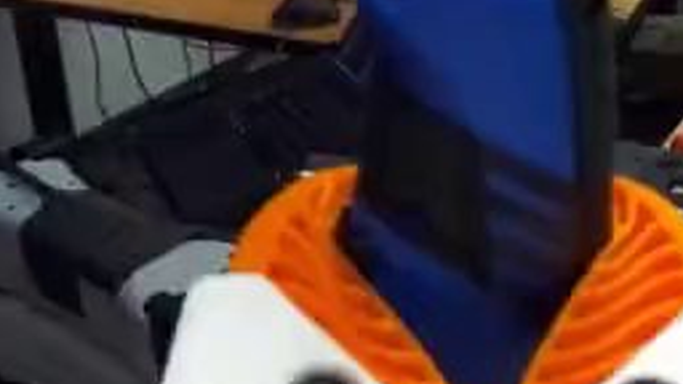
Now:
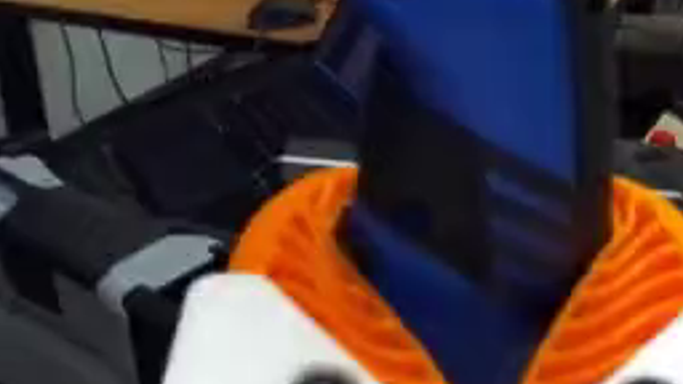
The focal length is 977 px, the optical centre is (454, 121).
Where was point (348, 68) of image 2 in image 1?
[366, 68]
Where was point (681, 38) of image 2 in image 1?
out of view
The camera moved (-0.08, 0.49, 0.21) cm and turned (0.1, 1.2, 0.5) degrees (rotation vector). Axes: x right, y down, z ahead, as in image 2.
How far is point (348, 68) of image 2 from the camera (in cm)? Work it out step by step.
Match in image 1: (366, 68)
Lens distortion: small
Corrected for the turn = (366, 68) rotated by (-0.1, -1.2, -0.5) degrees = (345, 70)
Parallax in x = 345 − 348 = -3 px, too small to triangulate
Depth by eye ≈ 114.3 cm
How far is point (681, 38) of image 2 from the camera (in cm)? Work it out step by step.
Match in image 1: out of view, so can't triangulate
Depth by eye ≈ 296.0 cm
